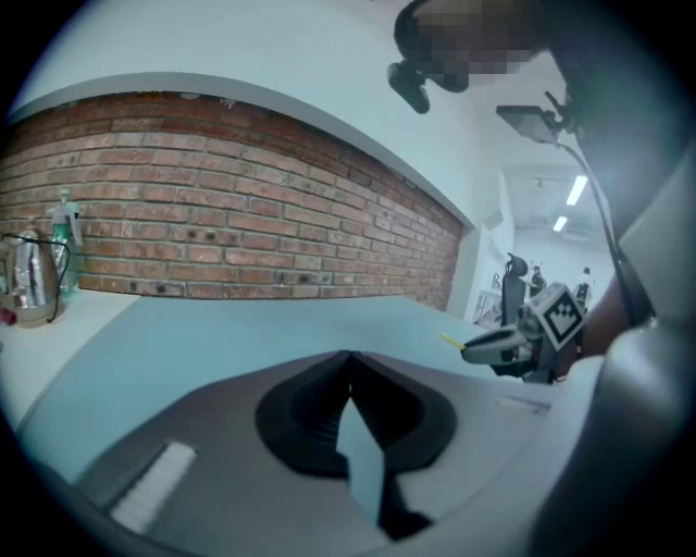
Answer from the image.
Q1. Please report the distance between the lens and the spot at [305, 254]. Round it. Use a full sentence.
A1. The camera is separated from the spot at [305, 254] by 0.59 metres.

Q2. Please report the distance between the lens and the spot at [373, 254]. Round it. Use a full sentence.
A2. The camera is separated from the spot at [373, 254] by 0.78 metres.

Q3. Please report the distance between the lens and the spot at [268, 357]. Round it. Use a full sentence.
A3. The camera is separated from the spot at [268, 357] by 0.28 metres.

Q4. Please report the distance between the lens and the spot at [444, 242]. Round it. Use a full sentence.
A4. The camera is separated from the spot at [444, 242] by 1.20 metres.

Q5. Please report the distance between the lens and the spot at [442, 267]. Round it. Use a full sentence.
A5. The camera is separated from the spot at [442, 267] by 1.26 metres.

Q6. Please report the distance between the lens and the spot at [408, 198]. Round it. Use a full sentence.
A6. The camera is separated from the spot at [408, 198] by 0.85 metres.

